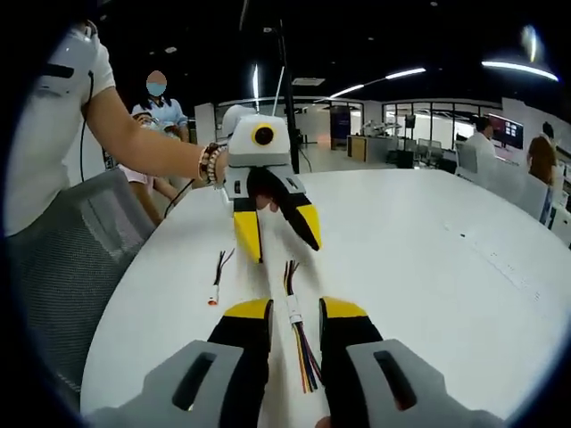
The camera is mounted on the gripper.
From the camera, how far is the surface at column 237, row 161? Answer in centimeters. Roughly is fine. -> 22 centimeters.
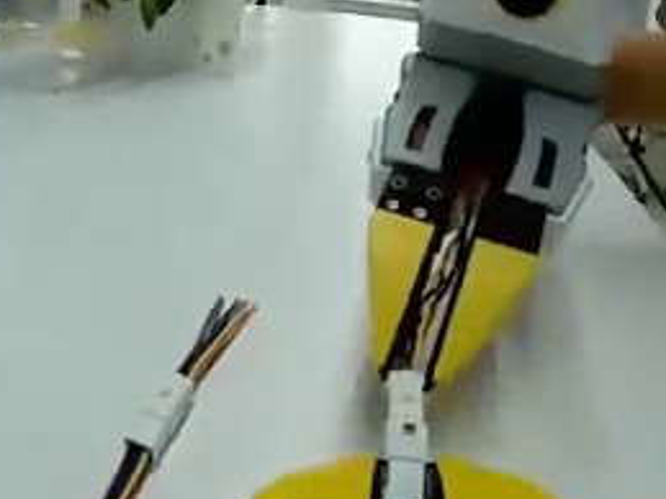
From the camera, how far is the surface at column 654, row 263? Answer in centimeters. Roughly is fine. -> 30 centimeters.
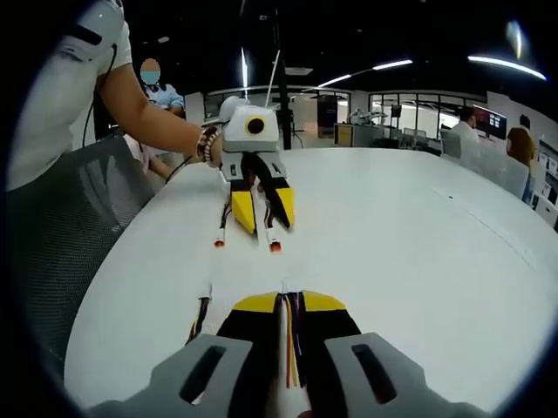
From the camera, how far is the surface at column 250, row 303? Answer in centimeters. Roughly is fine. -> 9 centimeters.
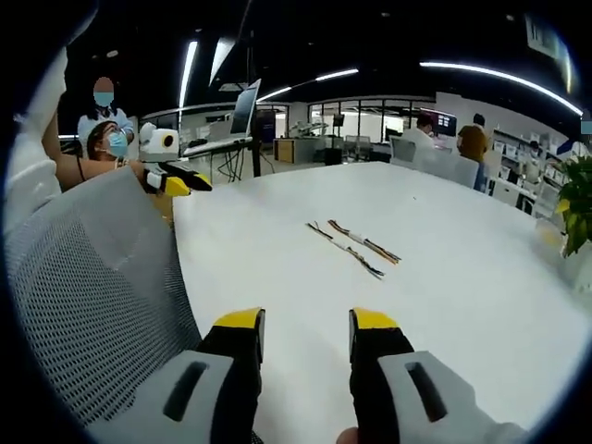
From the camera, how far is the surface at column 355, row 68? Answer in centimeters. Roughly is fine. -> 332 centimeters.
